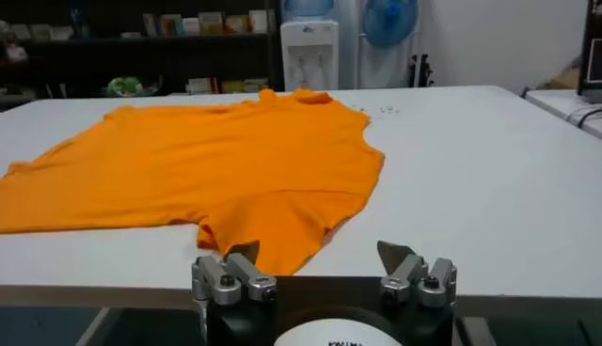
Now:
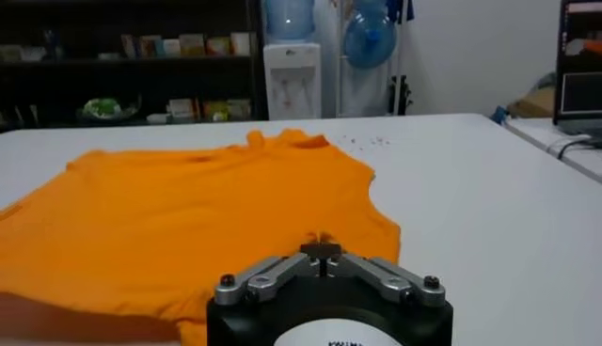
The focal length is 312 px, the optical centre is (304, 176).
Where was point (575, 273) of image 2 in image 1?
[577, 228]
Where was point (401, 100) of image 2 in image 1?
[421, 79]
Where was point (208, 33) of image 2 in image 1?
[226, 11]
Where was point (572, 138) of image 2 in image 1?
[594, 107]
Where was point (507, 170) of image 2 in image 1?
[520, 137]
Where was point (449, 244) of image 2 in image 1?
[449, 201]
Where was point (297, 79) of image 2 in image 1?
[314, 57]
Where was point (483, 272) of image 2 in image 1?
[481, 225]
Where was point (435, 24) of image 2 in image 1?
[460, 0]
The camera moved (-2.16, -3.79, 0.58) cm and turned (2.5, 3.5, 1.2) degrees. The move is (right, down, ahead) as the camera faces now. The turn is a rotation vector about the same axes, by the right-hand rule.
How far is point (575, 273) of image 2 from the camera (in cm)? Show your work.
Match in image 1: (577, 228)
Lens distortion: small
With the camera's turn undone = (577, 228) rotated by (-2.5, -3.5, -1.2) degrees = (548, 234)
Disparity in y = 234 - 273 = -39 px
Pixels from centre = 234 - 176 = 58 px
Depth = (focal length × move down - pixels from centre × move ahead) / disparity = (312 × (-3.79) - 58 × 0.58) / (-39) = (-1182.48 - 33.64) / (-39) = -1216.12 / (-39) = 31.2 cm
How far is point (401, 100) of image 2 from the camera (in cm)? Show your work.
Match in image 1: (421, 79)
Lens distortion: small
With the camera's turn undone = (421, 79) rotated by (-2.5, -3.5, -1.2) degrees = (397, 93)
Disparity in y = 93 - 100 = -7 px, too small to triangulate
Estimated depth ≈ 190.1 cm
